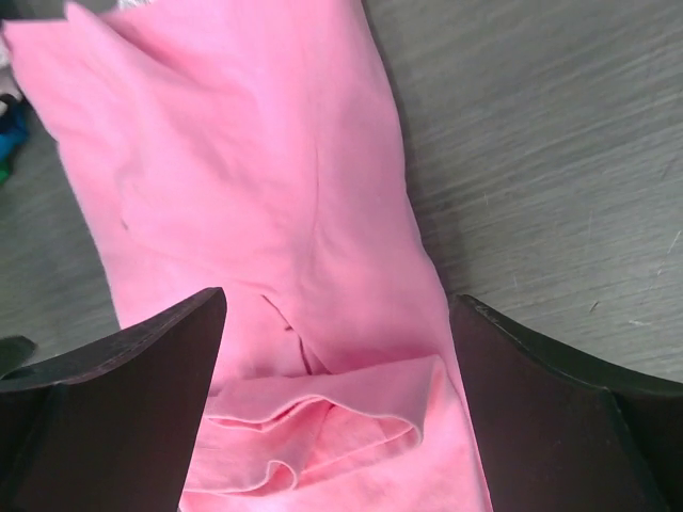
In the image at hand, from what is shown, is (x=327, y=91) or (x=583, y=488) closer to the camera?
(x=583, y=488)

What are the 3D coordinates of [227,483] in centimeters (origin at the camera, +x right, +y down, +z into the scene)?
(-6.0, 11.9, 21.5)

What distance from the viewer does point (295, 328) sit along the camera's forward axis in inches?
8.79

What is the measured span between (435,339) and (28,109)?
0.322 metres

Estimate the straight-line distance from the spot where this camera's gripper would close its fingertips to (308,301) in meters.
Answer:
0.070

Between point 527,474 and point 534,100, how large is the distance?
0.160 m

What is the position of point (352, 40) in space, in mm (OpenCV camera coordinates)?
(4, -97, 188)

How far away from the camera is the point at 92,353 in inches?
3.46

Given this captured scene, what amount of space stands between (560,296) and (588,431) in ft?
0.459

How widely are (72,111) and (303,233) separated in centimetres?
19.1

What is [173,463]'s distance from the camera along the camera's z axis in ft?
0.356

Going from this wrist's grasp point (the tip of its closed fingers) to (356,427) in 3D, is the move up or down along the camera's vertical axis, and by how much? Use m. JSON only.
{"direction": "down", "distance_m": 0.061}

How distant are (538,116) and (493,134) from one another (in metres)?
0.020

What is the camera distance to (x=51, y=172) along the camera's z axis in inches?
11.78

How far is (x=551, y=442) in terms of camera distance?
80 millimetres

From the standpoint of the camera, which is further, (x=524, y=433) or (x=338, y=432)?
(x=338, y=432)

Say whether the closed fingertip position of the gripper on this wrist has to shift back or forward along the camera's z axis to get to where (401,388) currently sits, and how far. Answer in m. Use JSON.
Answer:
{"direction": "forward", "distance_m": 0.033}

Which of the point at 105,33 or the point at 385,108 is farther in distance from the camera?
the point at 105,33

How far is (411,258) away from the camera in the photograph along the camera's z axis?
0.201m

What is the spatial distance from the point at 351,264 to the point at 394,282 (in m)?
0.023

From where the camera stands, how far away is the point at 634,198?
179 mm

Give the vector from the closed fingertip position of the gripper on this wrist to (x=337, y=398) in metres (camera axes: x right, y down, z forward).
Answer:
(0.000, 0.045, 0.033)

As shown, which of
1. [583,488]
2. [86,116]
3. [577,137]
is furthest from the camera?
[86,116]

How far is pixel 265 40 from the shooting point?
0.668 feet

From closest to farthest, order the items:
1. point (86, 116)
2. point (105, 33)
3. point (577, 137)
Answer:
1. point (577, 137)
2. point (105, 33)
3. point (86, 116)

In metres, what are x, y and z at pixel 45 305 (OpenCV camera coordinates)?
(-0.230, 0.039, 0.319)

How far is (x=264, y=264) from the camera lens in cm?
22.0
